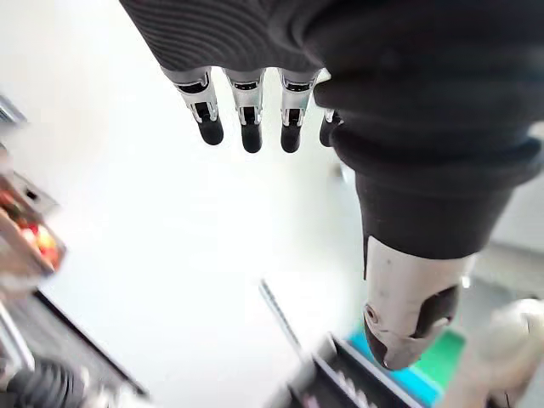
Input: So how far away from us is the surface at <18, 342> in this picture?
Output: about 252 millimetres
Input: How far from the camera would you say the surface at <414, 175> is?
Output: about 63 millimetres
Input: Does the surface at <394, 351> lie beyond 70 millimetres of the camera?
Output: yes
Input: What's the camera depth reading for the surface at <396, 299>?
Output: about 103 millimetres
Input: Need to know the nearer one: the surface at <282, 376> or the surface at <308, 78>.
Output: the surface at <308, 78>
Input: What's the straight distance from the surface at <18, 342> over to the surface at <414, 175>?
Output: about 376 millimetres
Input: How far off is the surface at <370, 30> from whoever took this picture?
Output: about 48 millimetres
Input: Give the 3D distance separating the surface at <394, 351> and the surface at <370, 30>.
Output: about 141 millimetres
